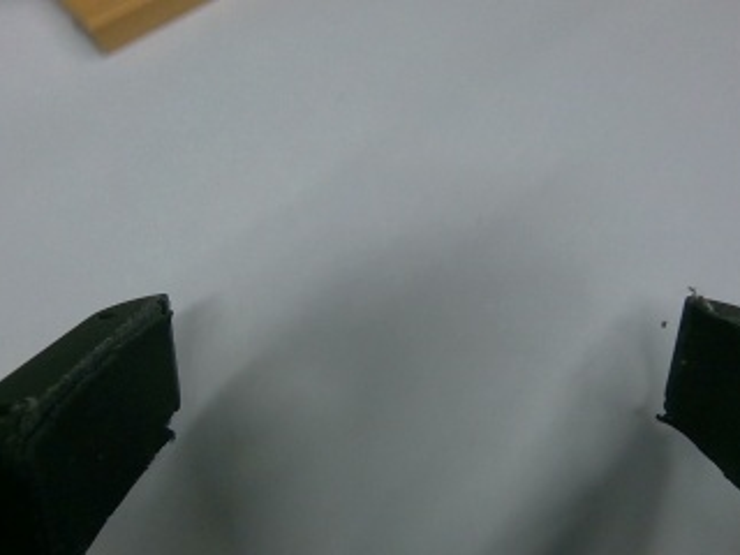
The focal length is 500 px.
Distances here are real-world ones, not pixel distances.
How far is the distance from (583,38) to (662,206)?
6.3 centimetres

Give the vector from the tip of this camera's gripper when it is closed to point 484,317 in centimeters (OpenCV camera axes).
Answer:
(1.5, 0.2, 0.1)

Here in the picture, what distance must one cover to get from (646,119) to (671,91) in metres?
0.014

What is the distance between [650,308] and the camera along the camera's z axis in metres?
0.114

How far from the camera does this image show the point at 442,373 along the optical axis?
0.360ft

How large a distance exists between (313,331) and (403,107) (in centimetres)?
7.1

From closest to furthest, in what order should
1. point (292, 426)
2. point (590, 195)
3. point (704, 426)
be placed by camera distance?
point (704, 426) < point (292, 426) < point (590, 195)

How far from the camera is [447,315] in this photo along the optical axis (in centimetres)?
11.5

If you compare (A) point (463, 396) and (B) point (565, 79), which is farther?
(B) point (565, 79)

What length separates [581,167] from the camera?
13.2 cm

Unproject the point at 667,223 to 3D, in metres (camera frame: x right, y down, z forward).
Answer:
(0.074, -0.014, 0.123)

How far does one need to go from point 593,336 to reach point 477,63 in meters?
0.088

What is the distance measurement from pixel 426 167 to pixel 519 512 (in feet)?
0.278

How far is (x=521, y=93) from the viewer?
0.144 metres

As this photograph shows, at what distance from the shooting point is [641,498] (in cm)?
9.8

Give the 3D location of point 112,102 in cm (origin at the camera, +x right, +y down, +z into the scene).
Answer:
(-7.6, -5.1, 14.8)

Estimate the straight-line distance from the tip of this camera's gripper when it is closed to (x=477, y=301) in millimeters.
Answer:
14

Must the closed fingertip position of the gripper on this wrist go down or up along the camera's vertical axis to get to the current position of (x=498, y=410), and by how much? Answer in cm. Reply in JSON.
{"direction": "down", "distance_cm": 2.1}

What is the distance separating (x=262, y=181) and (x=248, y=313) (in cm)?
3.8

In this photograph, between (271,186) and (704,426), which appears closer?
(704,426)

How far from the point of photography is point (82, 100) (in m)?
0.149

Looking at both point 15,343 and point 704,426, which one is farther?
point 15,343

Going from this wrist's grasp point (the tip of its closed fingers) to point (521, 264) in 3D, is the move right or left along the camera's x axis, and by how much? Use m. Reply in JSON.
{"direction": "right", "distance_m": 0.025}

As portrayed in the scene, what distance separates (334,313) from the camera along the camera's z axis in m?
0.116

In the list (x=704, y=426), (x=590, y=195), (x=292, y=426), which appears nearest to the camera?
(x=704, y=426)

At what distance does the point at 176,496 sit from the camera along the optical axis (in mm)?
102

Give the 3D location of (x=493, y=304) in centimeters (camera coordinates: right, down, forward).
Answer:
(2.9, 0.6, 11.6)
